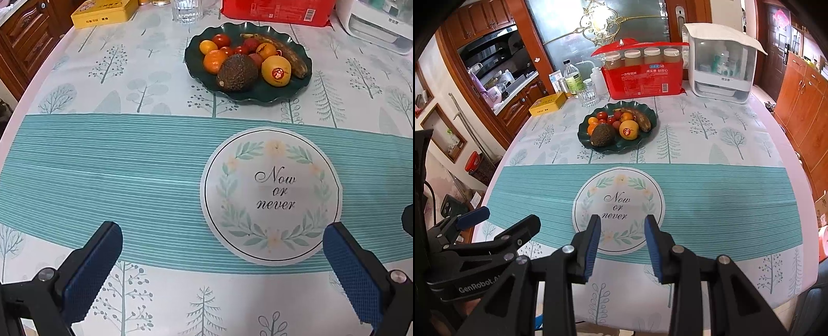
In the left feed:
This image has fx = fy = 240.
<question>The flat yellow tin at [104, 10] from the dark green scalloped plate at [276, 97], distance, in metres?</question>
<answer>It comes to 0.508m.</answer>
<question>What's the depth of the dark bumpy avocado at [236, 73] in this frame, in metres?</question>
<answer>0.350m from the camera.</answer>
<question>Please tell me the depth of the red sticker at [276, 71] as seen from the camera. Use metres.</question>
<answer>Roughly 0.361m from the viewpoint.</answer>
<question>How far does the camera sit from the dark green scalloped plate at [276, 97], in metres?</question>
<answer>Close to 0.377m.</answer>
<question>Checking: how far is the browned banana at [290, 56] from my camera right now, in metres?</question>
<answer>It's about 0.390m away.</answer>
